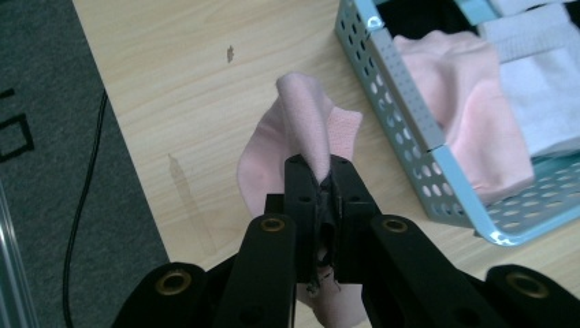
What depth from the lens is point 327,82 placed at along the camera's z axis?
0.859ft

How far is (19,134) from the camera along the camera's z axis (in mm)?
880

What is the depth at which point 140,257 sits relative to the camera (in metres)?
0.834

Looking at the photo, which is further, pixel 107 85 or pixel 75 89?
pixel 75 89

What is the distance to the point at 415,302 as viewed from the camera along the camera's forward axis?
51 mm

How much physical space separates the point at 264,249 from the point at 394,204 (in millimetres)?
205

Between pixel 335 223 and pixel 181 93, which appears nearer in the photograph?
pixel 335 223

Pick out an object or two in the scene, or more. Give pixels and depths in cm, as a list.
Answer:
- floor [48,170]: 86.6 cm

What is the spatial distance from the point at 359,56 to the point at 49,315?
3.448 feet

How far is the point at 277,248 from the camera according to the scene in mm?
65

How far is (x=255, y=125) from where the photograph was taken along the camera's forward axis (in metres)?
0.254

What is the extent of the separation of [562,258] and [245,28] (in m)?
0.334

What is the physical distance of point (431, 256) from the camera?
61mm

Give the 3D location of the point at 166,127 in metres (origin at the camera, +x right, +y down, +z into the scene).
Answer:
(-0.104, -0.030, 0.252)

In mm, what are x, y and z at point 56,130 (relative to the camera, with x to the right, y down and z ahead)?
(-698, -99, 884)

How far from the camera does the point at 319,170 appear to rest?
0.112 meters

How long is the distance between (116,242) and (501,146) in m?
0.930

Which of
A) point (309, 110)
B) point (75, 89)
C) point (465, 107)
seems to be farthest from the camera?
point (75, 89)
